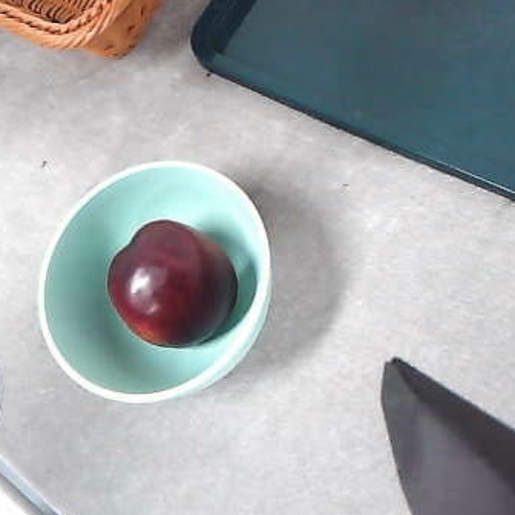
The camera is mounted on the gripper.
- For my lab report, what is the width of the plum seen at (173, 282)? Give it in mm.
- 65mm
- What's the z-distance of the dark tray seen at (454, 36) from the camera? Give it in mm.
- 381mm
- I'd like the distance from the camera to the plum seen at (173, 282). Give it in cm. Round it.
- 32cm
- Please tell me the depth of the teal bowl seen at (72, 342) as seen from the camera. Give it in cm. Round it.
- 34cm
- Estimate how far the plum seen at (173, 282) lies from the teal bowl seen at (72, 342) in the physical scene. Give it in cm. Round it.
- 6cm
